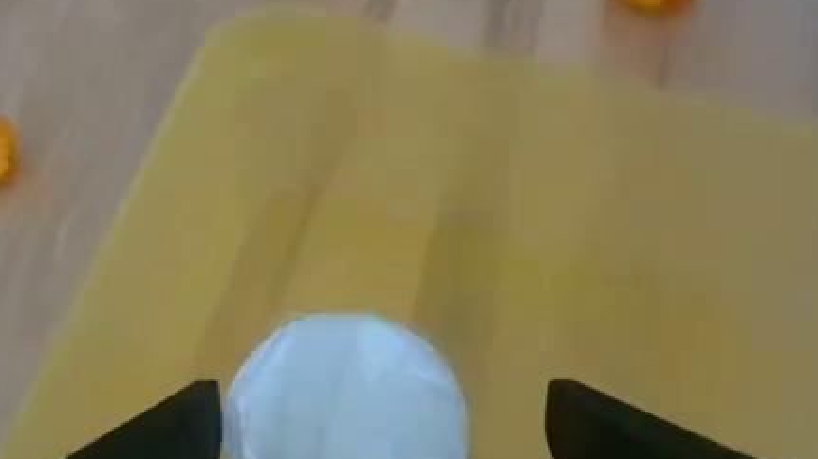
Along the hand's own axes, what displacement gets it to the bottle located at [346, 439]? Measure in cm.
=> 0.7 left / 0.6 down / 0.1 forward
